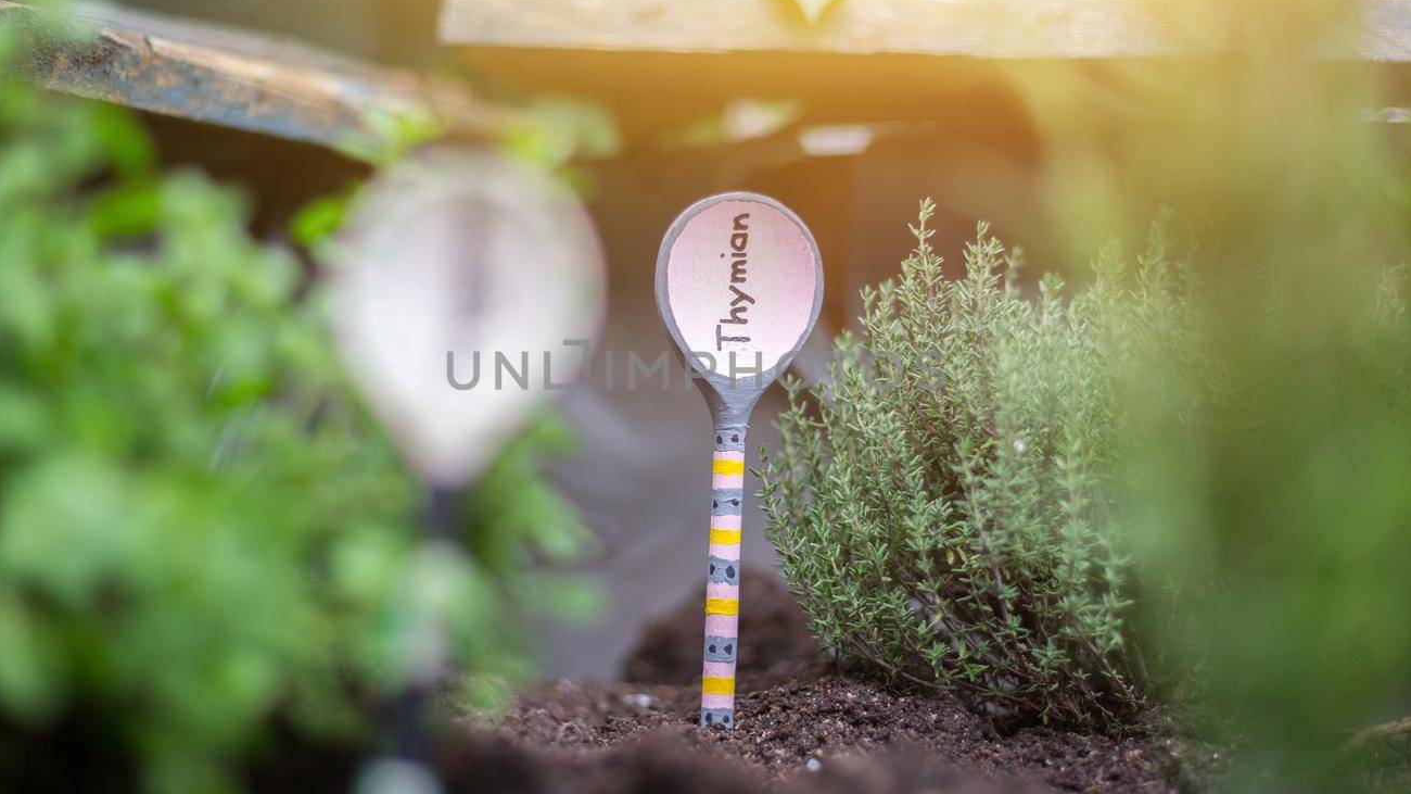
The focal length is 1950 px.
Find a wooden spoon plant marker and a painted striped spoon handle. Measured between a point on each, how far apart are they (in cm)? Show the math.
Wooden spoon plant marker: pixel (735, 360), depth ≈ 71.9 cm
Painted striped spoon handle: pixel (723, 579), depth ≈ 70.3 cm
Gap in the image plane ≈ 7.9 cm
Depth gap = 71.9 − 70.3 = 1.6 cm
Straight-line distance = √(gap in the image plane² + depth gap²) = √(7.9² + 1.6²) = 8.1 cm
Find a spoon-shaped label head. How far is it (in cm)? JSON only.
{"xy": [464, 302], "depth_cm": 42.2}
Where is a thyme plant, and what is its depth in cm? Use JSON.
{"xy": [970, 483], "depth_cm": 65.8}
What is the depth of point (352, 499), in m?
0.453
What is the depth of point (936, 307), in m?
0.701
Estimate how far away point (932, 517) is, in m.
0.673
